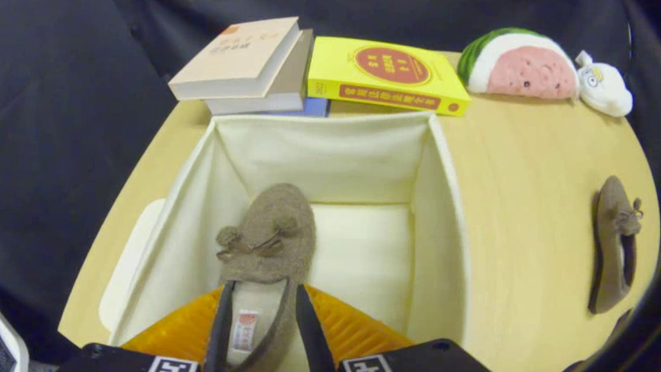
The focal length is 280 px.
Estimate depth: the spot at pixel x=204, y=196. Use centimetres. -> About 21.5 centimetres.
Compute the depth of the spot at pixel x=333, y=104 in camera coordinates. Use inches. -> Close to 17.8 inches.
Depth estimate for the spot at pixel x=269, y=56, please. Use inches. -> The spot at pixel x=269, y=56 sits about 15.2 inches away.
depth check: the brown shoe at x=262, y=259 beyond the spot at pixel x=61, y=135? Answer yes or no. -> no
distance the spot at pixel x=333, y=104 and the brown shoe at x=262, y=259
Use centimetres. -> I'd say 32.4 centimetres.
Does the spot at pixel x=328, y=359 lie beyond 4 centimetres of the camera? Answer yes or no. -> yes
